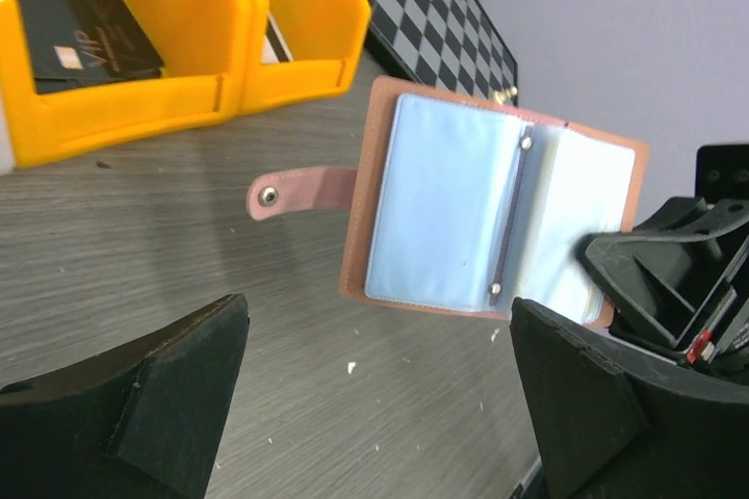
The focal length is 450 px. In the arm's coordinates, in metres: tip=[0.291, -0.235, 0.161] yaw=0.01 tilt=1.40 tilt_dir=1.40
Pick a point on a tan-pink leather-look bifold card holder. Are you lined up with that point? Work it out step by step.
Tan-pink leather-look bifold card holder: pixel (485, 182)
Spot straight below the gripper: (174, 365)
Offset right in the picture: about 0.054 m
Offset up in the picture: about 0.069 m
Picture right, in the arm's axes = (cos(yaw), sin(yaw)) = (cos(0.01), sin(0.01)) = (1.000, 0.010)
Picture up, in the arm's axes = (-sin(yaw), cos(yaw)) = (-0.010, 1.000)
Move = offset right * picture right + offset up * picture up = 0.054 * (1.000, 0.010) + 0.069 * (-0.010, 1.000) = (0.053, 0.070) m
Target = tip + move = (0.291, -0.235) + (0.053, 0.070) = (0.344, -0.165) m
Length of the move = sqrt(0.053^2 + 0.070^2) = 0.088 m
Lined up (within 0.02 m)? 0.088 >= 0.02, so no
